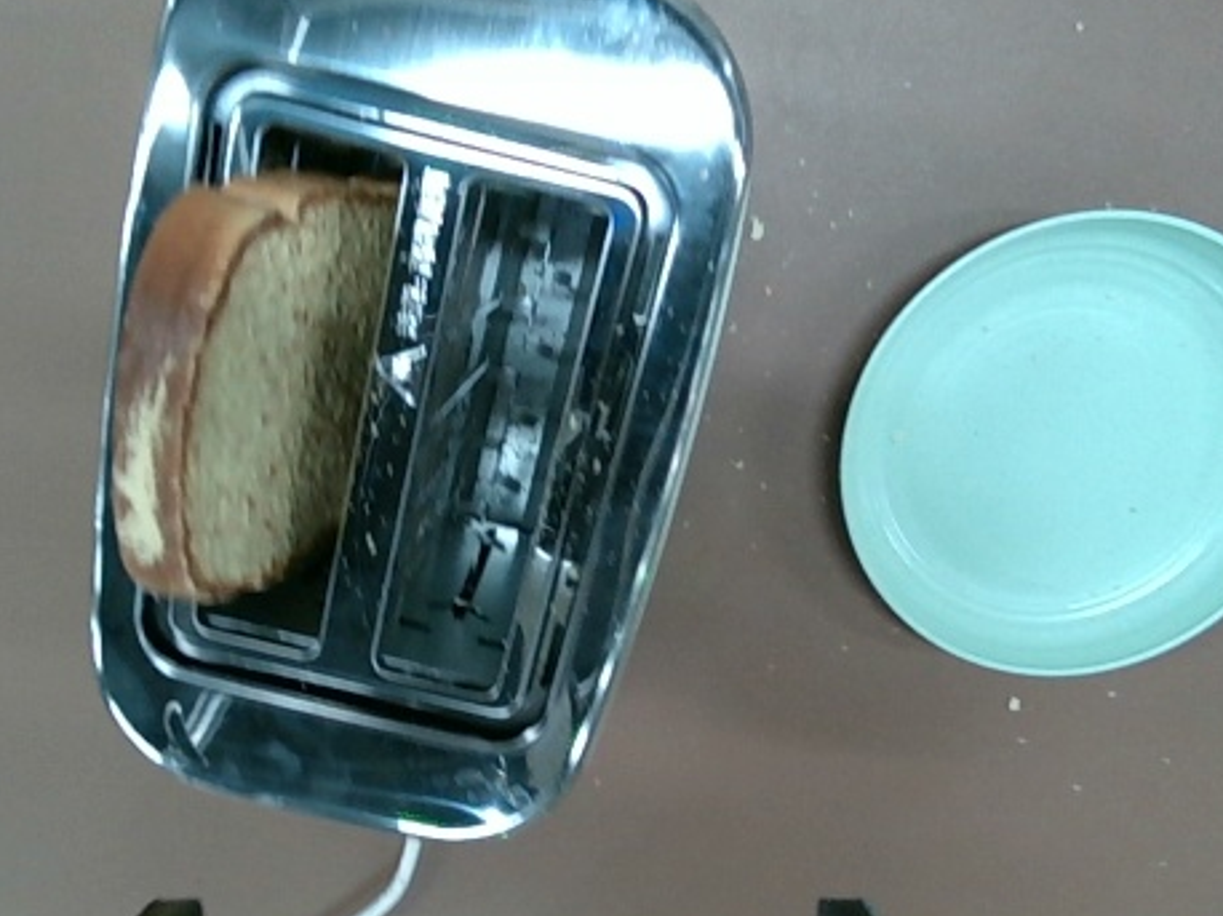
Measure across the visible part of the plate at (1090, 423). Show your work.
Physical size ≈ 19.8 cm
Edges: (1085, 214), (1085, 671)
Apparent size = 671 − 214 = 457 px
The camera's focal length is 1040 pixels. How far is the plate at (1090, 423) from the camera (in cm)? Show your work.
Distance = focal length × physical size / apparent size = 1040 × 19.8 / 457 = 45.1 cm
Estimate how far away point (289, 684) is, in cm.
29.7
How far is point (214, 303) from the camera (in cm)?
21.4
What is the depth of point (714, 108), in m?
0.246
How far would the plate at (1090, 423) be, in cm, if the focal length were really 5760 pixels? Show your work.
Distance = focal length × physical size / apparent size = 5760 × 19.8 / 457 = 249.6 cm
